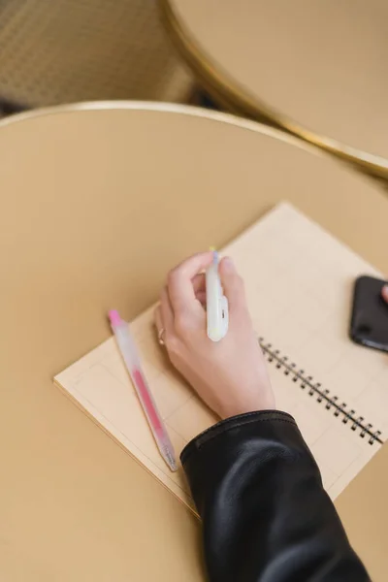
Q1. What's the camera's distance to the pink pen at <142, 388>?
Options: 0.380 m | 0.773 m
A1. 0.773 m

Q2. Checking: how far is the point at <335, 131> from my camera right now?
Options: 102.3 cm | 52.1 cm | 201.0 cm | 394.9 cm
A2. 102.3 cm

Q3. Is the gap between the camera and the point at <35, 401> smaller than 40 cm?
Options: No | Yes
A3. No

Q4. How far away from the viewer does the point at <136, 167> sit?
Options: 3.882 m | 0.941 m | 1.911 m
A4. 0.941 m

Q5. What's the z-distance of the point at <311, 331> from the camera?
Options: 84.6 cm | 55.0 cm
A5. 84.6 cm

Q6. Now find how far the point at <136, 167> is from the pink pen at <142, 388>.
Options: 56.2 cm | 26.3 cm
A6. 26.3 cm

